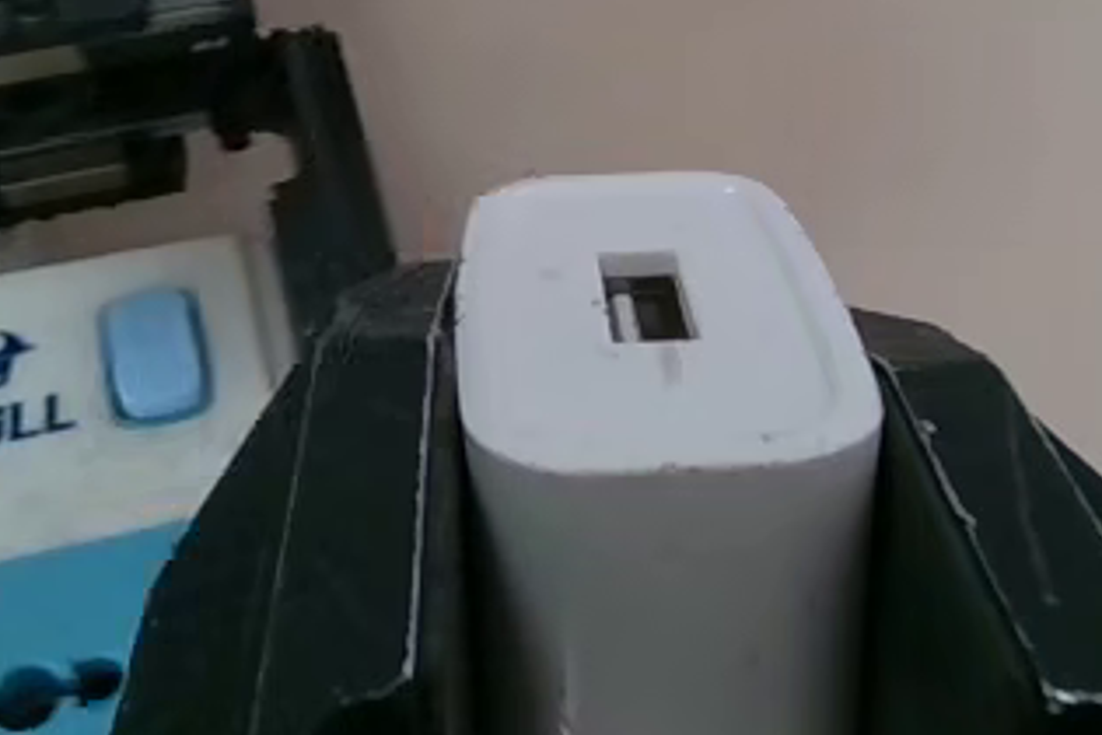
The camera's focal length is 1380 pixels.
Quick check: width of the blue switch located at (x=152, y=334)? 1.3 centimeters.
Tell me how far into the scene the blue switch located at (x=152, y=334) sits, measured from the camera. 18.3 centimeters.
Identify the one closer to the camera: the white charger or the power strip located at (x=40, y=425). The white charger.
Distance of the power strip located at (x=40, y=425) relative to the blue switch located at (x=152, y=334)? 1.8 centimeters.
